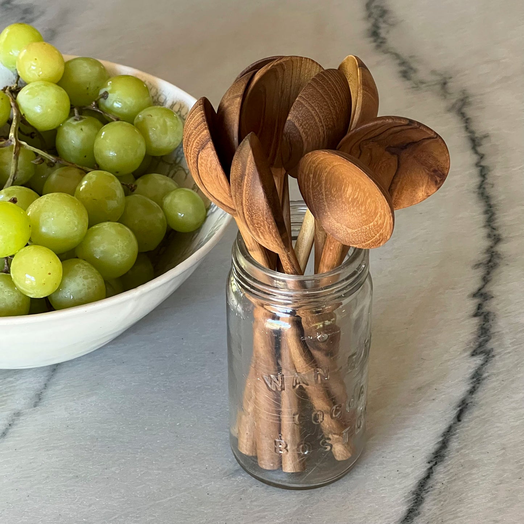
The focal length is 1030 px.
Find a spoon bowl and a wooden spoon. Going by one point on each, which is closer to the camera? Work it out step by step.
Spoon bowl: at (261, 202), depth ≈ 38.6 cm
Wooden spoon: at (262, 338), depth ≈ 45.2 cm
Comparison: 38.6 < 45.2
Answer: spoon bowl
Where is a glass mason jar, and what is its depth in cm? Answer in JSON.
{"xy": [298, 368], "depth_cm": 45.1}
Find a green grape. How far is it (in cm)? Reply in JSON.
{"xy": [109, 249], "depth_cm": 50.2}
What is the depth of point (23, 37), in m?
0.58
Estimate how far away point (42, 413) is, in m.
0.52
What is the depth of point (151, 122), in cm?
56.2
